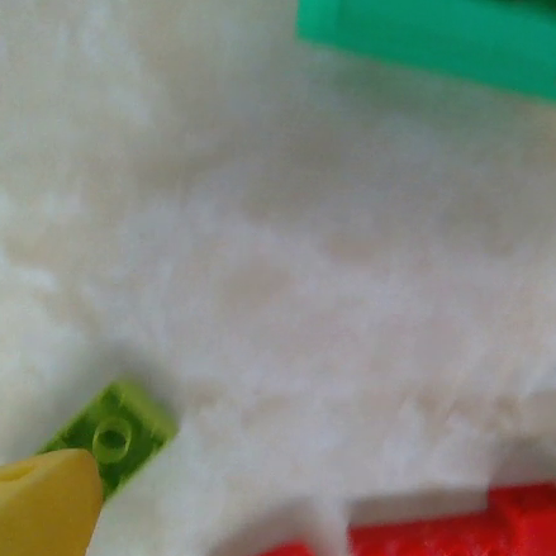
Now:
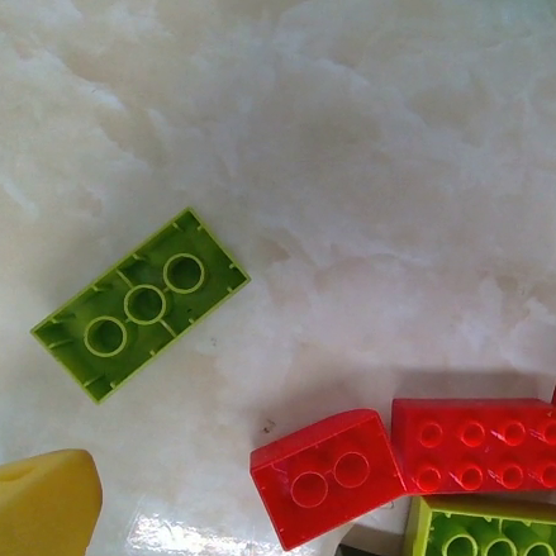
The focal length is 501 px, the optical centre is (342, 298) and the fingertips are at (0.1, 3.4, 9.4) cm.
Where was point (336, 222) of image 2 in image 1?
[257, 366]
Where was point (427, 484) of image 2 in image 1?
out of view
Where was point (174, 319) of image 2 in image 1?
[109, 477]
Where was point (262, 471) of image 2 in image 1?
out of view
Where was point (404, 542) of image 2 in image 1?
out of view
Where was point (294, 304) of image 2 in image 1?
[223, 445]
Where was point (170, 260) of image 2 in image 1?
[99, 429]
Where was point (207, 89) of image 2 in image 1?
[130, 259]
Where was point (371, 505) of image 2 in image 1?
out of view
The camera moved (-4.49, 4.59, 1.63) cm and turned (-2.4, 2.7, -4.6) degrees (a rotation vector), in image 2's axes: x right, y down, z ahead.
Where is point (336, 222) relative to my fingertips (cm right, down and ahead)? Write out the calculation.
In image 1: (257, 366)
Lens distortion: small
Corrected for the turn = (257, 366) rotated by (2.4, -2.7, 4.6) degrees = (229, 337)
Shift in y = 337 − 222 = 115 px
Pixels from centre = 337 − 298 = 39 px
Depth = (focal length × move down − pixels from centre × move ahead) ÷ shift = (501 × 4.59 − 39 × 1.63) ÷ 115 = (2299.59 − 63.57) ÷ 115 = 2236.02 ÷ 115 = 19.4 cm
Right of the camera = (x − centre x) × depth ÷ focal length = (336 − 342) × 19.4 ÷ 501 = -0.2 cm
Down from the camera = (y − centre y) × depth ÷ focal length = (222 − 298) × 19.4 ÷ 501 = -2.9 cm
From the fingertips = (right, down, depth) − fingertips = (-0.2, -2.9, 19.4) − (0.1, 3.4, 9.4) = (-0.3, -6.3, 10.0) cm
Between the fingers? no
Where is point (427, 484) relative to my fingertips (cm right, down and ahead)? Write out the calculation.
In image 1: out of view, so can't triangulate
Depth ≈ 17.9 cm
Right of the camera = (x − centre x) × depth ÷ focal length = (427 − 342) × 17.9 ÷ 501 = 3.0 cm
Down from the camera = (y − centre y) × depth ÷ focal length = (484 − 298) × 17.9 ÷ 501 = 6.6 cm
From the fingertips = (right, down, depth) − fingertips = (3.0, 6.6, 17.9) − (0.1, 3.4, 9.4) = (2.9, 3.2, 8.5) cm
Between the fingers? no
